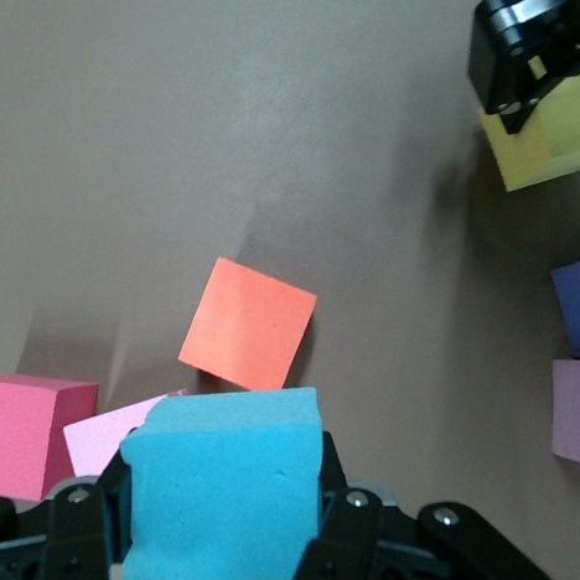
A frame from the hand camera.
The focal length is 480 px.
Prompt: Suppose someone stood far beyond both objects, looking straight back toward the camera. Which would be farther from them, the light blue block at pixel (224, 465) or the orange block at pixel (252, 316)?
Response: The light blue block.

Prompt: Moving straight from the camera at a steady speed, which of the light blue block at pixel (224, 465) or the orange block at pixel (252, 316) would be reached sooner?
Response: The light blue block.

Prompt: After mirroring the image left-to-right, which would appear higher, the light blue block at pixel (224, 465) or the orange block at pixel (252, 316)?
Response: The orange block.

